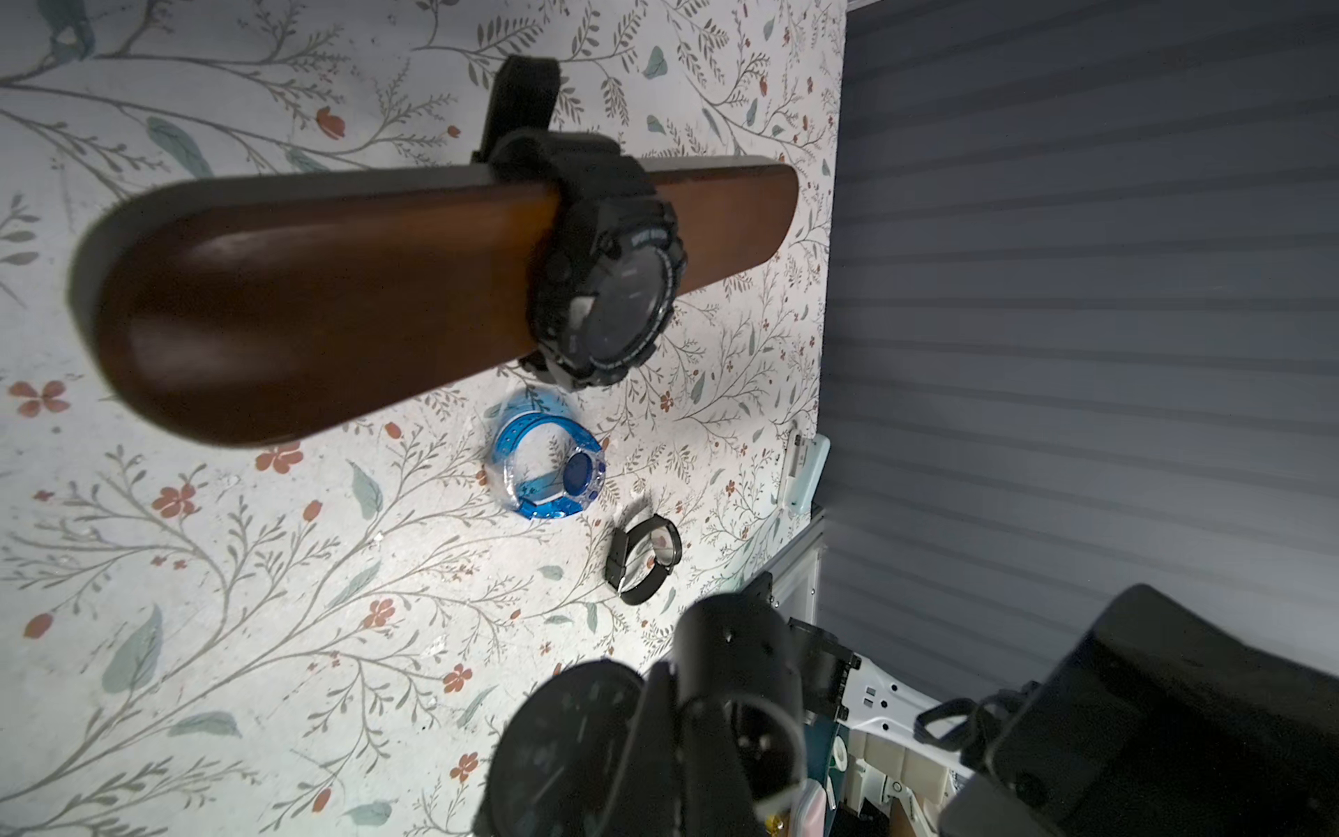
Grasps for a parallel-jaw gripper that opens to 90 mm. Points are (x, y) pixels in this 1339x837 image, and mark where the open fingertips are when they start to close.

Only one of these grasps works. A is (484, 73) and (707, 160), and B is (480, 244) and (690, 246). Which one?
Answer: B

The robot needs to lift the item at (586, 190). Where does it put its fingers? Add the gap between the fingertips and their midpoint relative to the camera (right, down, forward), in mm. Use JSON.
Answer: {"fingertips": [[481, 306], [688, 228]], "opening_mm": 80, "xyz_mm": [-19, -43, 136]}

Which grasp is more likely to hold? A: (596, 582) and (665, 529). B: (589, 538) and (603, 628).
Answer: A

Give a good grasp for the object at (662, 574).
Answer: [[614, 610], [656, 504]]

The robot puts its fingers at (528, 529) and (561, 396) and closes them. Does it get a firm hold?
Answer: Yes

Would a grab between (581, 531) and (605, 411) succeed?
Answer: No

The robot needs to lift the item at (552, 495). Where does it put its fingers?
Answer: [[514, 530], [560, 398]]

